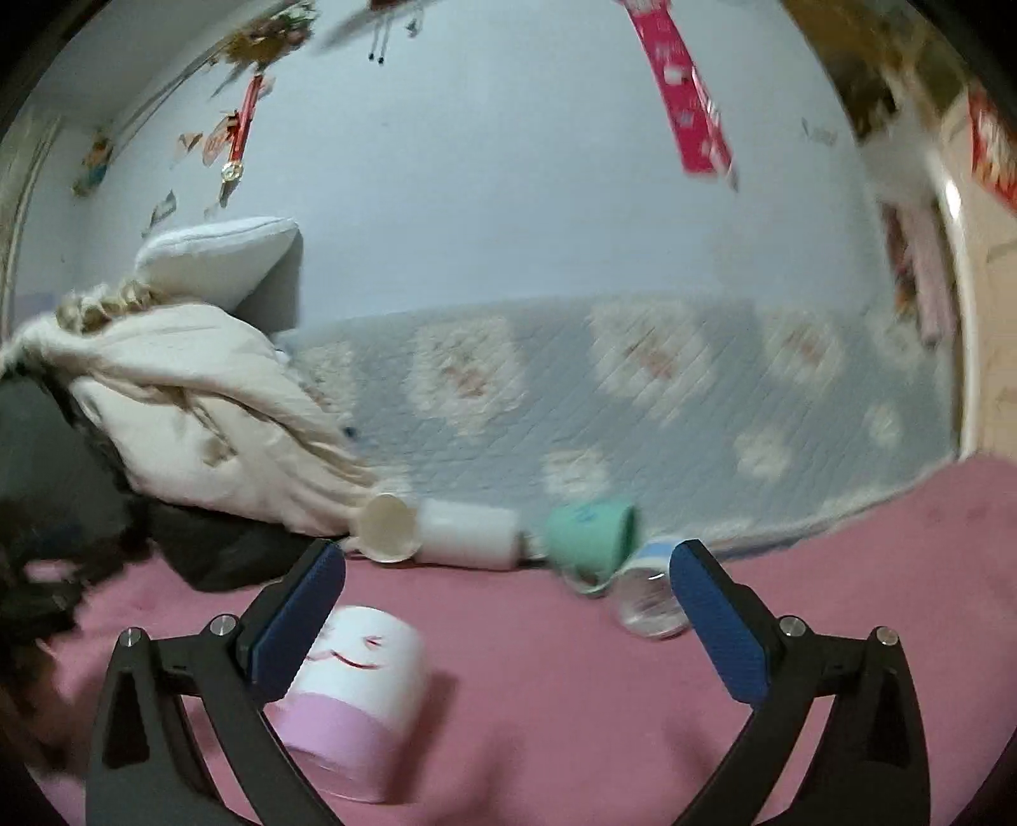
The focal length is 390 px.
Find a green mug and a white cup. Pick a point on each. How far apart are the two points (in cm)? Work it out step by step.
Green mug: at (588, 540), depth ≈ 38.4 cm
White cup: at (461, 534), depth ≈ 41.7 cm
Gap across the image ≈ 13.4 cm
Depth gap = 41.7 - 38.4 = 3.3 cm
Distance = √(gap across the image² + depth gap²) = √(13.4² + 3.3²) = 13.8 cm
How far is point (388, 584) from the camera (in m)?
0.38
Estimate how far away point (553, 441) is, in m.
0.56
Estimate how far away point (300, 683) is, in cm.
15.0
